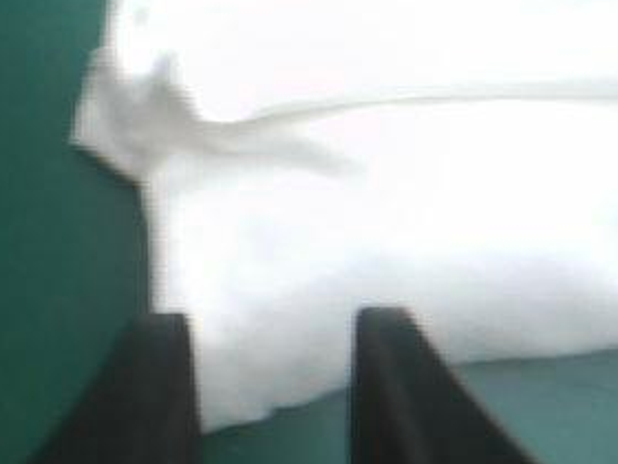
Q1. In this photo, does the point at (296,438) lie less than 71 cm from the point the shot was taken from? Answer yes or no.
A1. yes

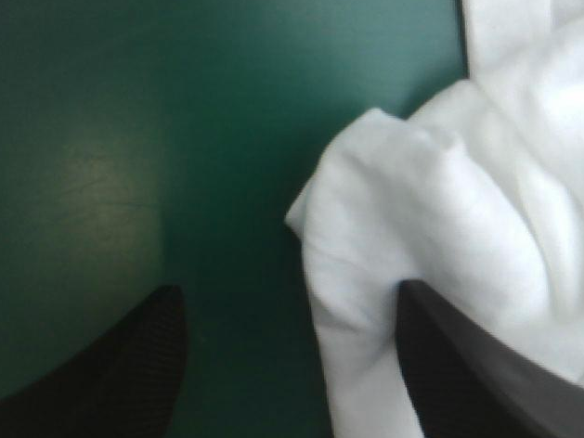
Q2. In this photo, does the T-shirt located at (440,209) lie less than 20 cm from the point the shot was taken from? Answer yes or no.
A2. yes

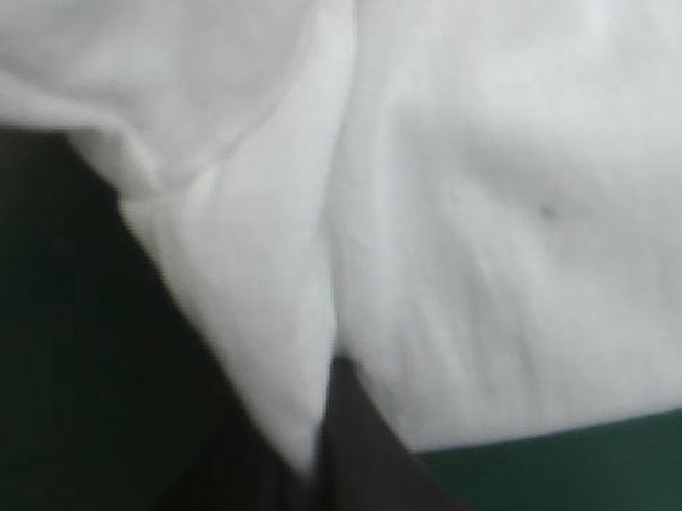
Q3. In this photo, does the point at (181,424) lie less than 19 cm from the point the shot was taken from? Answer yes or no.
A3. yes

